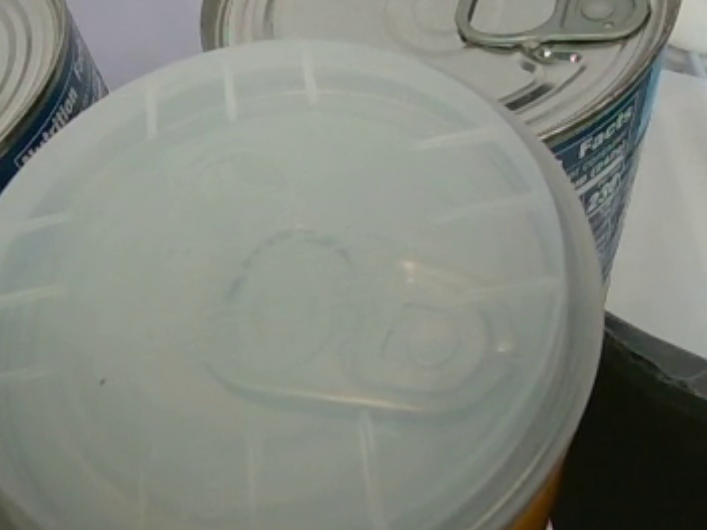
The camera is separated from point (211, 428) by 0.074 meters.
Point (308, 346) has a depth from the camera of 0.078 meters.
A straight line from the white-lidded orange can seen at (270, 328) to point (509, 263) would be 0.025 meters long.
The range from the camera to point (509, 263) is 0.082 meters.
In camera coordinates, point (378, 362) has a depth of 0.077 meters.
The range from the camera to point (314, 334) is 0.079 meters.
